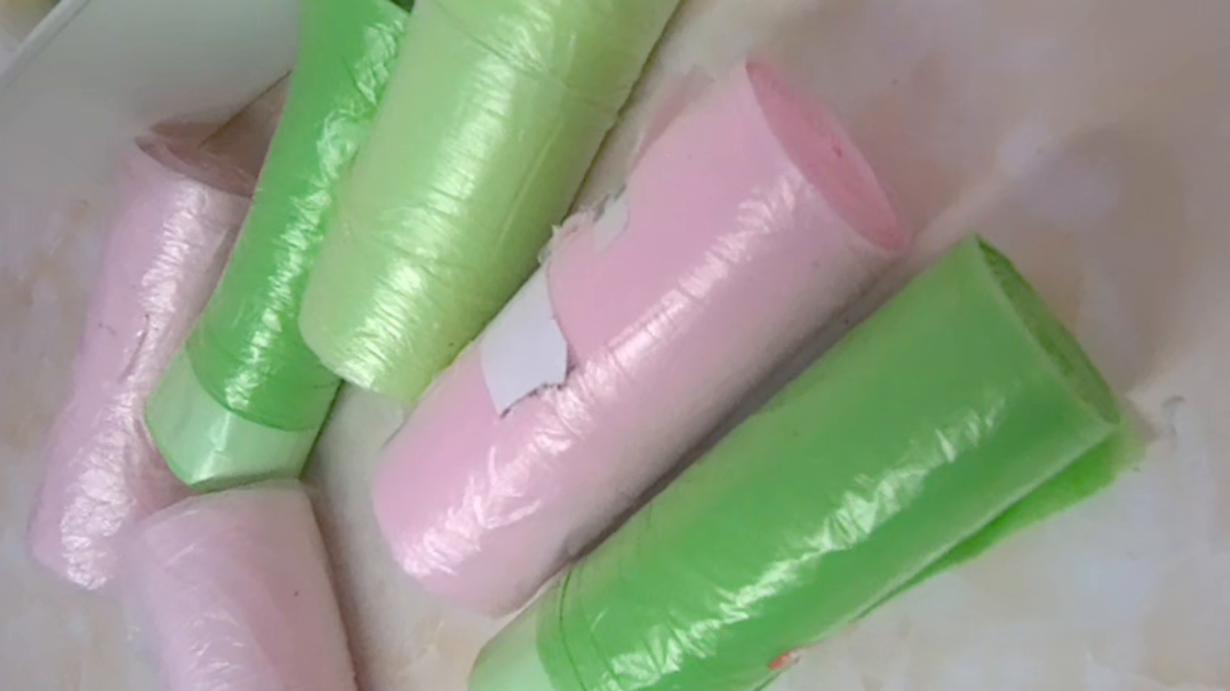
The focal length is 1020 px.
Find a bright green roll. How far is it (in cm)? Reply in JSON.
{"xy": [237, 409], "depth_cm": 29.5}
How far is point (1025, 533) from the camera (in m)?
0.21
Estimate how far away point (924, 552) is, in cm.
18.6
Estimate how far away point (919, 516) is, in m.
0.18
